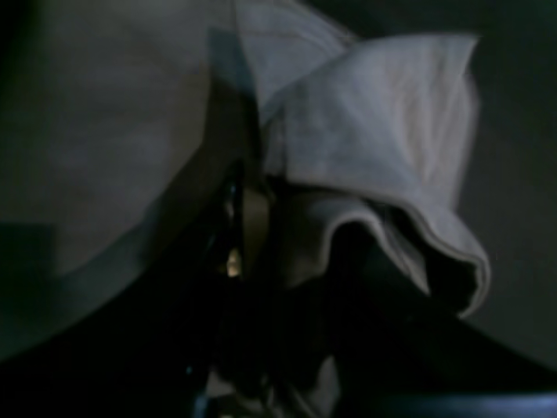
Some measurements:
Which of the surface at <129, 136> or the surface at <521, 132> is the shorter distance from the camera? surface at <129, 136>
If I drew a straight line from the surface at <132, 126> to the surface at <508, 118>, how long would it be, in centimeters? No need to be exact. 29
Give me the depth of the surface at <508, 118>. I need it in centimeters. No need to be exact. 27
